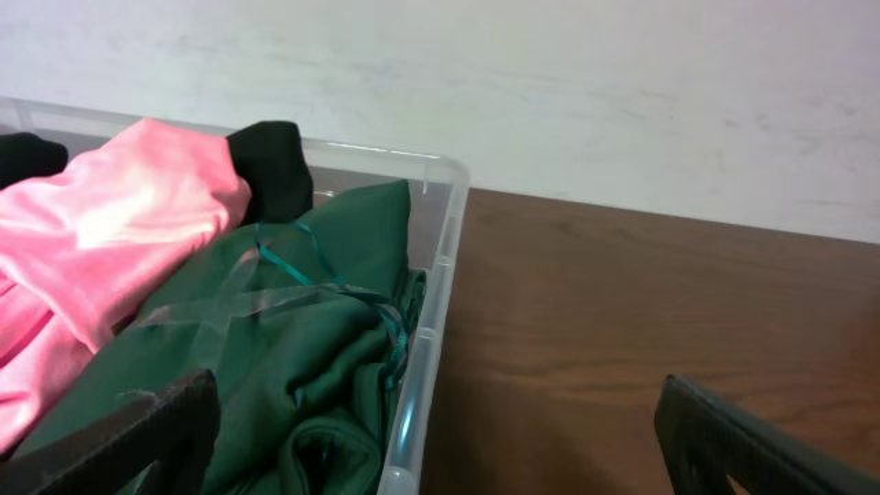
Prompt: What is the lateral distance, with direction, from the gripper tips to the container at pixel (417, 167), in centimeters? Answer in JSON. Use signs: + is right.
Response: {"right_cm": -1.5}

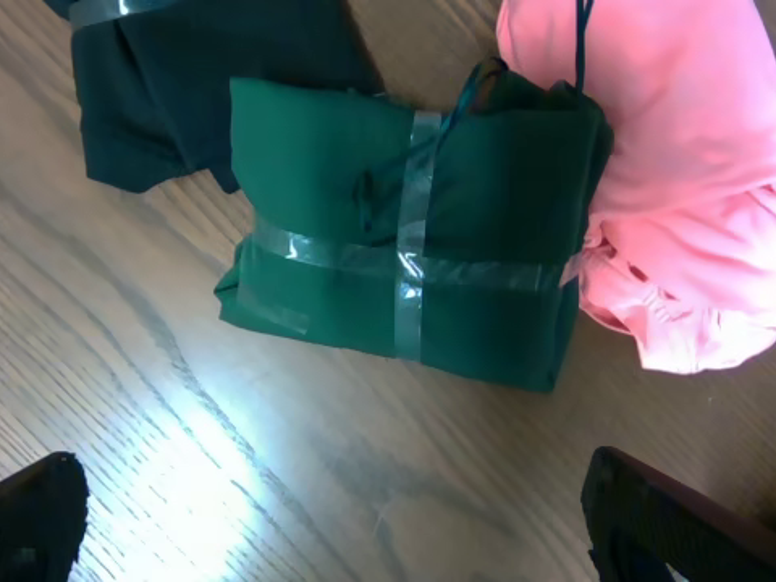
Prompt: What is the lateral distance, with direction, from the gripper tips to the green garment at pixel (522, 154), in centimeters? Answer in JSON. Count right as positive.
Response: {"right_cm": 8.5}

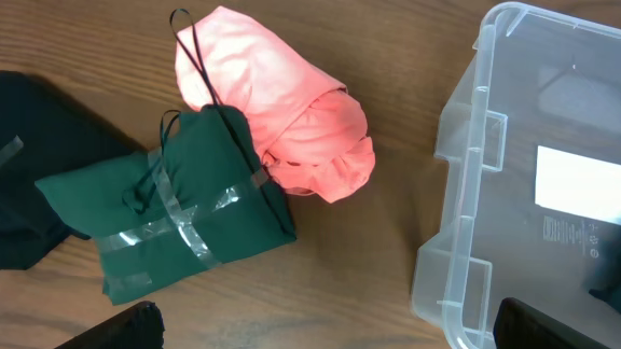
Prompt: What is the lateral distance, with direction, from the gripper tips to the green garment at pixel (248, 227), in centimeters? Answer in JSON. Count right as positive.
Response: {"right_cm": -6.4}

